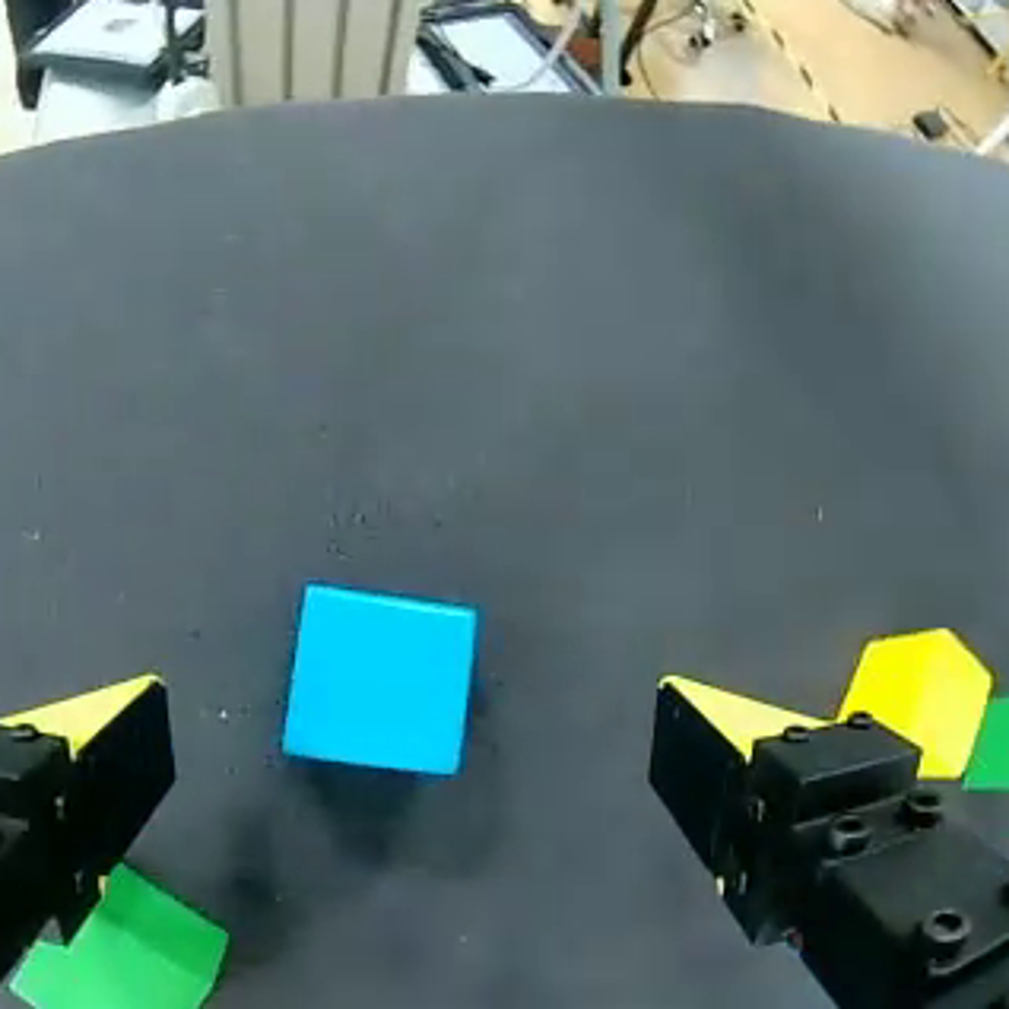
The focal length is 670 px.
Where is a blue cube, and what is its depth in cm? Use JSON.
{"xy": [385, 664], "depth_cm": 10.8}
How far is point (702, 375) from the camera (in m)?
0.174
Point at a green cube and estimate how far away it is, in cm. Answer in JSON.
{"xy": [131, 982], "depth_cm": 8.1}
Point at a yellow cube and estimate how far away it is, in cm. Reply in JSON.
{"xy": [918, 683], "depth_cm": 12.7}
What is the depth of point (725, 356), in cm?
17.8
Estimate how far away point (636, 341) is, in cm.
17.5
